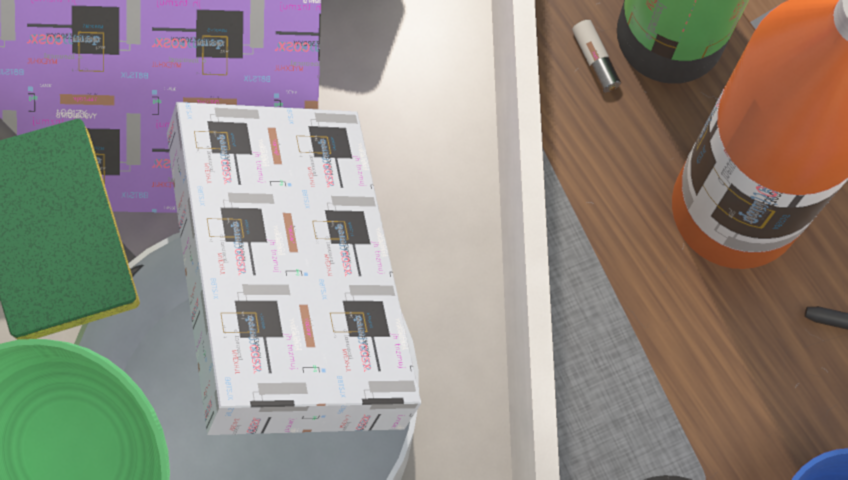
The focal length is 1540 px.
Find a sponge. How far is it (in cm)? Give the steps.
Pixel: (58, 235)
Edges: (20, 135), (77, 325)
Span in pixels = √((77 − 20)² + (325 − 135)²) = 198 px
Actual span ≈ 11.2 cm
Depth = focal length × actual span ÷ span in pixels = 1540 × 11.2 ÷ 198 = 87.1 cm
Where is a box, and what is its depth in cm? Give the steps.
Pixel: (288, 272)
Edges: (186, 279), (387, 252)
Span in pixels = √((387 − 186)² + (279 − 252)²) = 203 px
Actual span ≈ 11.3 cm
Depth = focal length × actual span ÷ span in pixels = 1540 × 11.3 ÷ 203 = 85.7 cm
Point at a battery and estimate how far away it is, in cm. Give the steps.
Pixel: (596, 56)
Edges: (579, 22), (613, 89)
Span in pixels = √((613 − 579)² + (89 − 22)²) = 75 px
Actual span ≈ 5.3 cm
Depth = focal length × actual span ÷ span in pixels = 1540 × 5.3 ÷ 75 = 108.8 cm
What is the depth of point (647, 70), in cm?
104.6
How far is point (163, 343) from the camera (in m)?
0.990
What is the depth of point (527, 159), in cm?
85.6
